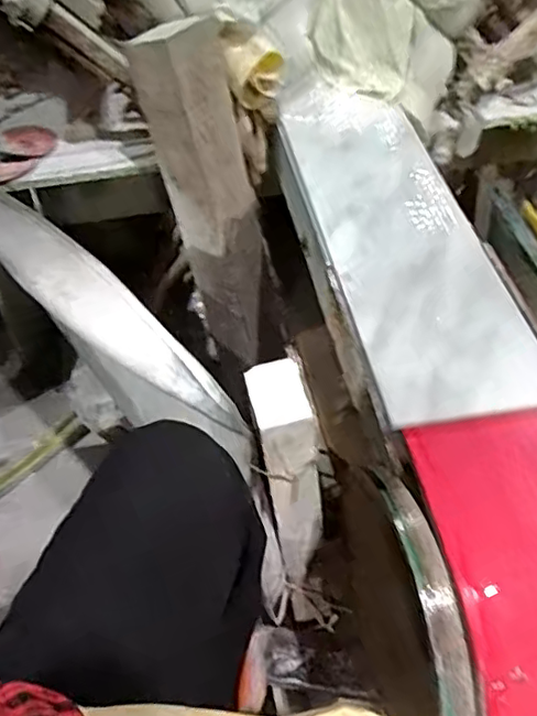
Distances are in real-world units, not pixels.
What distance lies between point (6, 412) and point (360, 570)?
0.906m

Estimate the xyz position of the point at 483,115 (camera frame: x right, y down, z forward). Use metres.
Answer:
(0.298, -0.337, 0.896)

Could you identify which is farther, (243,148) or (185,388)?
(243,148)

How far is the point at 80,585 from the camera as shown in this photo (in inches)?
17.75

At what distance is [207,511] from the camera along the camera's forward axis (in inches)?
19.04

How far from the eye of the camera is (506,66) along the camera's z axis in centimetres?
86.3

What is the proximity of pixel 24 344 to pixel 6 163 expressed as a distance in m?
0.585

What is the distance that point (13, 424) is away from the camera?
129.7 cm

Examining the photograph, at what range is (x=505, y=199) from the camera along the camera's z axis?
1.551m

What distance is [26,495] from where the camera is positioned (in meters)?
1.248

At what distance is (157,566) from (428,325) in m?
0.319

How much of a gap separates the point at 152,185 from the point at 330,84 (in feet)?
0.919

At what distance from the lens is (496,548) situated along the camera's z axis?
1.534ft

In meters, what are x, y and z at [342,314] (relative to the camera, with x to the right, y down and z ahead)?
(0.070, -0.041, 0.595)

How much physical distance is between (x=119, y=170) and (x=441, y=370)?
534mm

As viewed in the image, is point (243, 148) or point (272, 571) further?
point (243, 148)

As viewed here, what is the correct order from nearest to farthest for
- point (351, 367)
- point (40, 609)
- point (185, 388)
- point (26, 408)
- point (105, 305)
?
point (40, 609), point (351, 367), point (185, 388), point (105, 305), point (26, 408)

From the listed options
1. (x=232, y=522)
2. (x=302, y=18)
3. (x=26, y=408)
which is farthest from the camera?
(x=26, y=408)

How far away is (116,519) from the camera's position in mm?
472

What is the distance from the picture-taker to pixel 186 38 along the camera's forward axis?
0.701 metres

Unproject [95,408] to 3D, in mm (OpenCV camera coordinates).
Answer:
(-368, 107, 1297)

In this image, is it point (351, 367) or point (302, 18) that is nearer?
point (351, 367)

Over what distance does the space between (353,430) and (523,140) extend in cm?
58.5
